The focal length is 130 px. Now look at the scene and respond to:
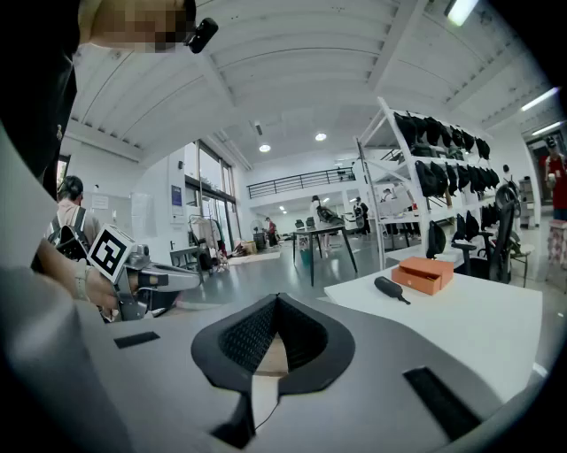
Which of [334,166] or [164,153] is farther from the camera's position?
[334,166]

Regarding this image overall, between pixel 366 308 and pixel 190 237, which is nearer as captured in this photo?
pixel 366 308

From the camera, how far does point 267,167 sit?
6195mm

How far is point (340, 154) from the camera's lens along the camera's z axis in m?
6.092

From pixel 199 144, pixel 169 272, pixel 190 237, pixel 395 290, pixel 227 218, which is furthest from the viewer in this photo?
pixel 227 218

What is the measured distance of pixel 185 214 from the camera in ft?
9.158

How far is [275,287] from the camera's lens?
1922mm

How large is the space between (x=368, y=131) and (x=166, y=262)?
12.376ft

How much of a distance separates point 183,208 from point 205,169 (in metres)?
2.173

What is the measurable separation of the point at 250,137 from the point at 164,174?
4139 mm

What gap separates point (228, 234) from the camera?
204.68 inches

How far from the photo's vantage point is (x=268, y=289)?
1.882 m

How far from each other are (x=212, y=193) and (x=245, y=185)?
2.123m

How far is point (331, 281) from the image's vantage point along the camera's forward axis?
171.4cm

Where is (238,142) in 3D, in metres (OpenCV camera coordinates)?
(-1.885, -3.758, 5.180)

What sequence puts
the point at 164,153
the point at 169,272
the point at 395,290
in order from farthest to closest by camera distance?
the point at 164,153, the point at 395,290, the point at 169,272

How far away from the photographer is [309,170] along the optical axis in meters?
6.147

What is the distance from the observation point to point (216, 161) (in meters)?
4.971

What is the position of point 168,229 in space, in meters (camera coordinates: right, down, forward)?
(-2.326, 0.047, 2.294)

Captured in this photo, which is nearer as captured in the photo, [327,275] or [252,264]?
[327,275]

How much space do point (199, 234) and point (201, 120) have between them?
2743 mm

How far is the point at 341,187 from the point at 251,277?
18.820ft

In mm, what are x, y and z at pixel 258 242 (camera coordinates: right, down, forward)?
(-1022, 680, 5773)
